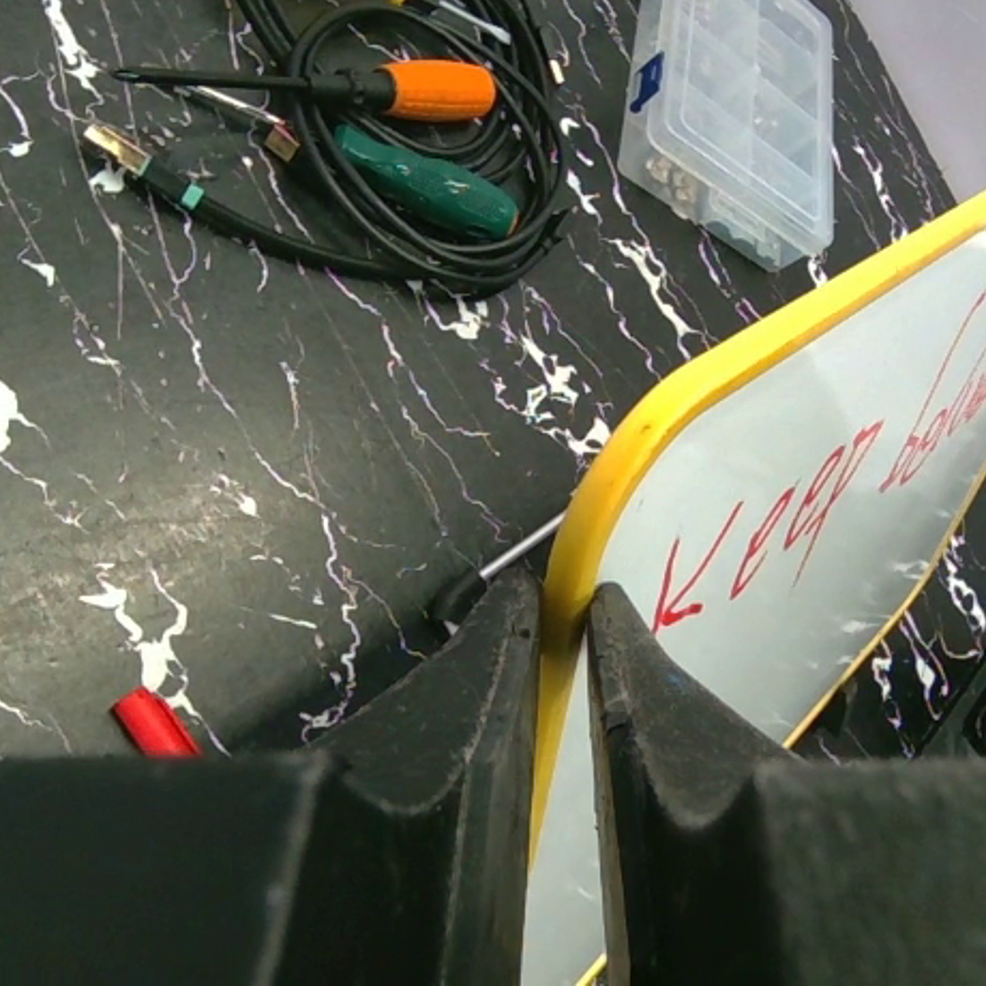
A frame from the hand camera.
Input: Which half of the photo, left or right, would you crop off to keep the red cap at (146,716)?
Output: Right
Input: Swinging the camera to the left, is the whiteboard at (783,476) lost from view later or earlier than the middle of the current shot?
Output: Earlier
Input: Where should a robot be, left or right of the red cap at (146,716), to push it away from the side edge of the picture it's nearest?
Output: Left
